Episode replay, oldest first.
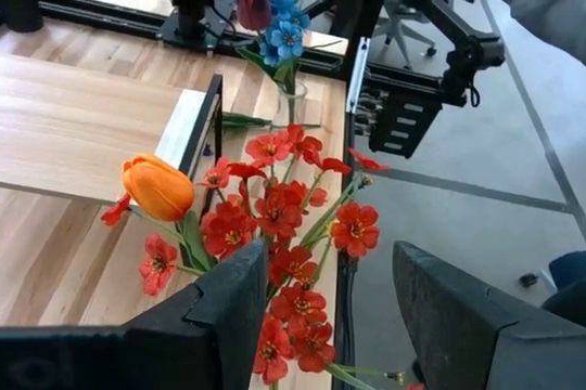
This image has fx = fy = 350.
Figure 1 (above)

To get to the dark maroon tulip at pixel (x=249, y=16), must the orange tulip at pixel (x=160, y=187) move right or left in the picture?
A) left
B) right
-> B
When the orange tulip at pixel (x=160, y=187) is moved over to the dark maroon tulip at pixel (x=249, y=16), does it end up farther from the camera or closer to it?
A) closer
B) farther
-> B
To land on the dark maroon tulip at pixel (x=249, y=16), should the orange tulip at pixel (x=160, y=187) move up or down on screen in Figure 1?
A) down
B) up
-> B
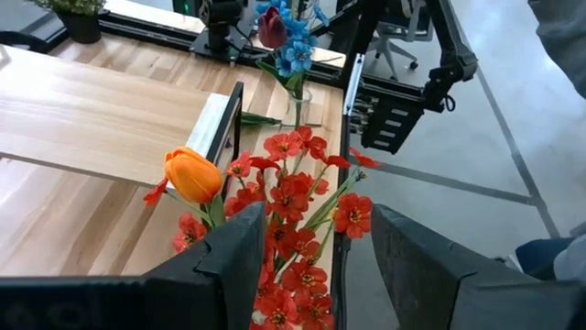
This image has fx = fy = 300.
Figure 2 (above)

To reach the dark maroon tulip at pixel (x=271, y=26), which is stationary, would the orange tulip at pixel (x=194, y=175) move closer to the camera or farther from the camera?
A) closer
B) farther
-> B
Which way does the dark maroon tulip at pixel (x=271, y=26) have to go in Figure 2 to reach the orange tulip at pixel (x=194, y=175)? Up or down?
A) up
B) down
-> B
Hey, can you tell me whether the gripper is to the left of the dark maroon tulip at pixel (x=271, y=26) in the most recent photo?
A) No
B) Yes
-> A
